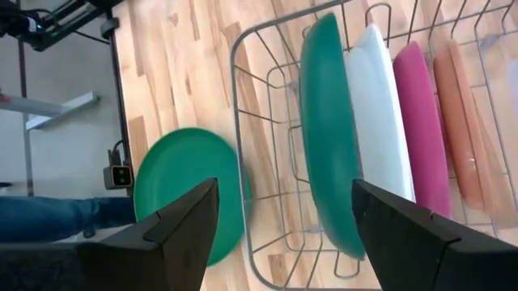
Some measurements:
**Question:** closest to fingertips? the white plate seen at (376, 121) / the dark green plate seen at (328, 137)
**Answer:** closer: the dark green plate

